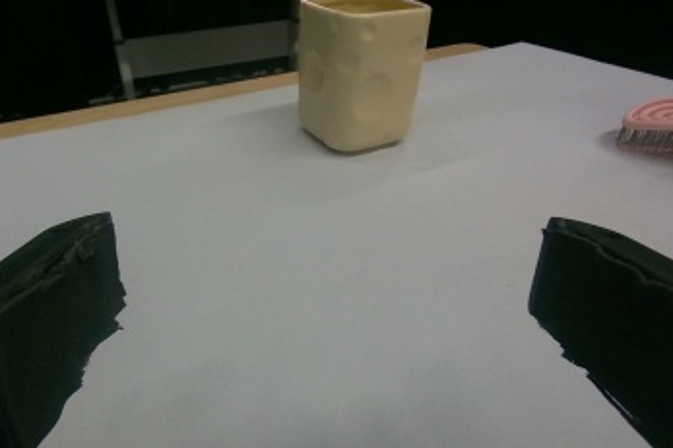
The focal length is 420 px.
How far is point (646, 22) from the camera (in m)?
1.01
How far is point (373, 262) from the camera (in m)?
0.25
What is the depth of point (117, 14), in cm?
151.4
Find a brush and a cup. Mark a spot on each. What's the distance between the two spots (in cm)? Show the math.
Brush: pixel (664, 128), depth ~ 33.8 cm
Cup: pixel (363, 70), depth ~ 30.8 cm
Difference across the image ~ 25.3 cm
Depth difference = 33.8 - 30.8 = 3.0 cm
Straight-line distance = sqrt(difference across the image**2 + depth difference**2) = sqrt(25.3**2 + 3.0**2) = 25.5 cm
